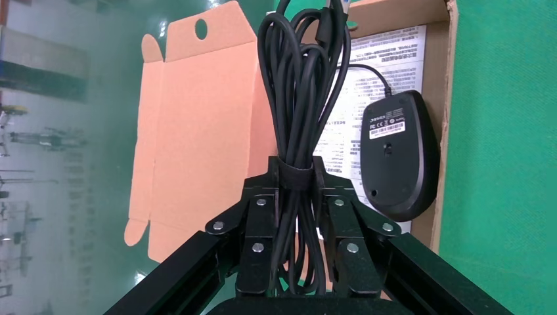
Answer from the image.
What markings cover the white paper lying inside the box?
Lines of small printed text
Which of the point at [387, 56] and the surface at [512, 174] is at the front, depth-wise? Answer in a sentence.
Pretty sure it's the surface at [512, 174].
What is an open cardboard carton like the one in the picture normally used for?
It is normally used for packing and protecting items during storage or shipping.
Which is nearer to the camera, would you say: the surface at [267, 195] or the surface at [399, 60]? Answer in a sentence.
The nearer one is the surface at [267, 195].
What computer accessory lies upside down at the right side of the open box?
Mouse
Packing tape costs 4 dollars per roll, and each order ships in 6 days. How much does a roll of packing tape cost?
A roll of packing tape costs 4 dollars.
Guess how far the surface at [320, 182] is from the lens. Report lengths in centimetres. Answer in a sentence.
It's 13.7 cm away.
From the camera, how far is the surface at [334, 151]? Report lengths in centimetres. Answer in a sentence.
I'd estimate 27.9 cm.
